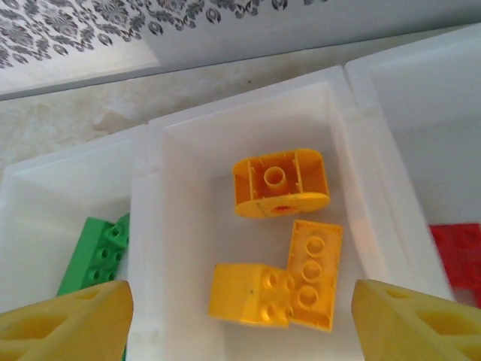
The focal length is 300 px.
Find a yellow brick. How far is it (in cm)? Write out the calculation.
Location: (251, 293)
Endpoints: (212, 289), (289, 298)
Size in the image = √((289 − 212)² + (298 − 289)²) = 78 px
Actual size ≈ 4.7 cm
Depth = focal length × actual size / size in the image = 300 × 4.7 / 78 = 18.1 cm
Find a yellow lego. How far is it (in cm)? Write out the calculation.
Location: (284, 183)
Endpoints: (235, 189), (325, 177)
Size in the image = √((325 − 235)² + (189 − 177)²) = 91 px
Actual size ≈ 5.9 cm
Depth = focal length × actual size / size in the image = 300 × 5.9 / 91 = 19.5 cm
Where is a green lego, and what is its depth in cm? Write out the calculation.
Location: (102, 244)
Endpoints: (76, 247), (118, 264)
Size in the image = √((118 − 76)² + (264 − 247)²) = 45 px
Actual size ≈ 3.4 cm
Depth = focal length × actual size / size in the image = 300 × 3.4 / 45 = 22.7 cm
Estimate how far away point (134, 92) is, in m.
0.319
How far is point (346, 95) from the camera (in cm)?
15.4
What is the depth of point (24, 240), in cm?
20.9
